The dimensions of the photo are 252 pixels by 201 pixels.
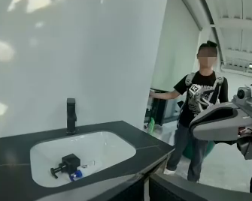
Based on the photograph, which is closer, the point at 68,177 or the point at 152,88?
the point at 68,177

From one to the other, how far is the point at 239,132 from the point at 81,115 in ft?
2.372

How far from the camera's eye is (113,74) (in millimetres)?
770

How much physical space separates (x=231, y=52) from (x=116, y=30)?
160.44 inches

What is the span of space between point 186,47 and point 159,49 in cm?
73.5

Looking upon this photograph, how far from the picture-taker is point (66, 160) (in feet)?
1.486

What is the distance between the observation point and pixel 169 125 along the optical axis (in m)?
1.855

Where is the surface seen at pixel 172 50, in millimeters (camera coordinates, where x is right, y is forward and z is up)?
(611, 1471, 718)

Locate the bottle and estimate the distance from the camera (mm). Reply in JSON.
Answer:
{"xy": [77, 173], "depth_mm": 424}

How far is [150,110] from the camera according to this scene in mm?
1523

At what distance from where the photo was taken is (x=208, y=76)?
101.9cm

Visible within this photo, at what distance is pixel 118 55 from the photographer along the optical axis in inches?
29.93

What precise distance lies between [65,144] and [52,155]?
8.4cm

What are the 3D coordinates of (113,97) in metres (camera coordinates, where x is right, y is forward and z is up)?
(-0.089, 0.800, 0.019)

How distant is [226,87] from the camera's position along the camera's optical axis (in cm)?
92.3

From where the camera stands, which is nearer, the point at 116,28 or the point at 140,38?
the point at 116,28

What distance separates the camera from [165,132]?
4.774 ft

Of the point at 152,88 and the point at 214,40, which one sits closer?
the point at 152,88
